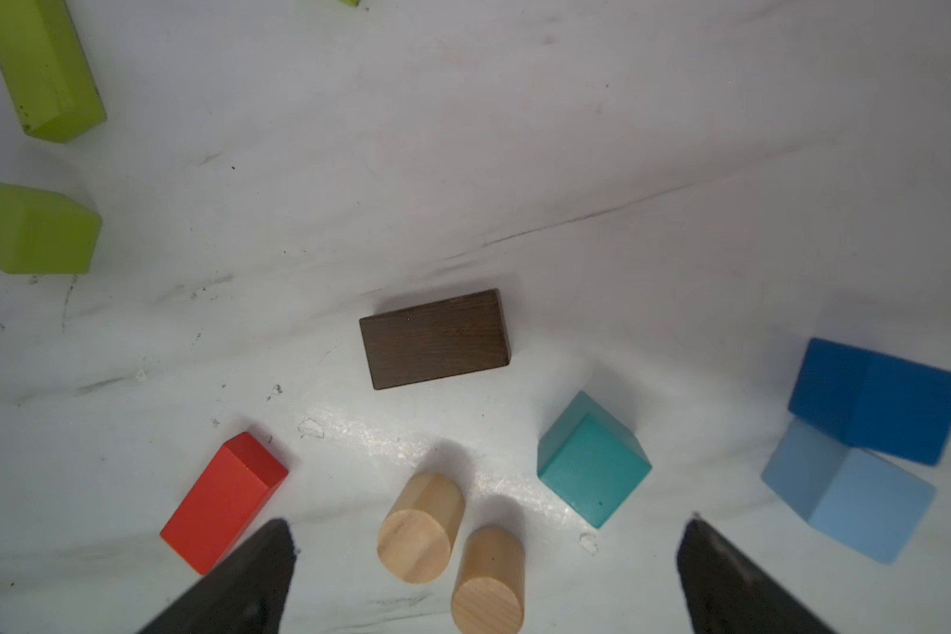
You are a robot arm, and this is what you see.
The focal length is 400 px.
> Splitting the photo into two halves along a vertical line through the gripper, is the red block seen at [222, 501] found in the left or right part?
Left.
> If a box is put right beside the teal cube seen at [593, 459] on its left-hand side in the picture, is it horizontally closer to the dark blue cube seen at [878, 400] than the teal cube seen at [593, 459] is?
No.
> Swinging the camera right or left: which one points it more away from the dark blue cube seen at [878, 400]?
Left.
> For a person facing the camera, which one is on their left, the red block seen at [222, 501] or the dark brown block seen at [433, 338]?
The dark brown block.
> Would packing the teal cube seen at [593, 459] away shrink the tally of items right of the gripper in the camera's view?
Yes.
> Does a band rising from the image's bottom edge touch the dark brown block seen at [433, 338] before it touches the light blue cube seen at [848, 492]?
No.
